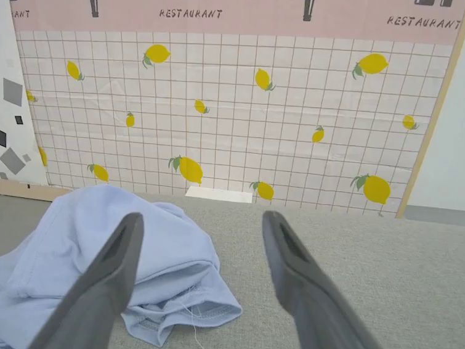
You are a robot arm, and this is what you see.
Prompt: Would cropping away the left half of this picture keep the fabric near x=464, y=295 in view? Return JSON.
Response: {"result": "yes"}

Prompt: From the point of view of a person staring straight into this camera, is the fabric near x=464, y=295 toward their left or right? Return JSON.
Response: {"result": "left"}

